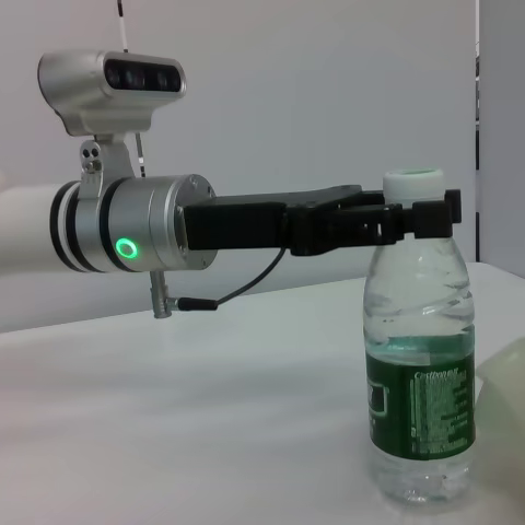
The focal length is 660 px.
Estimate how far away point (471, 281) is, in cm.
76.4
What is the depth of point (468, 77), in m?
0.790
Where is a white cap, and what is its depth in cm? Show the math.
Location: (406, 186)
Edge pixels: (383, 187), (444, 187)
Size in the image = 444 - 383 = 61 px
Actual size ≈ 3.0 cm
Depth = focal length * actual size / size in the image = 660 * 3.0 / 61 = 32.5 cm
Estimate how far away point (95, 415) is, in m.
0.492
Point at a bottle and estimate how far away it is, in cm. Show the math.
Location: (418, 300)
Edge pixels: (418, 240), (418, 502)
Size in the image = 502 - 240 = 262 px
Actual size ≈ 14.1 cm
Depth = focal length * actual size / size in the image = 660 * 14.1 / 262 = 35.5 cm
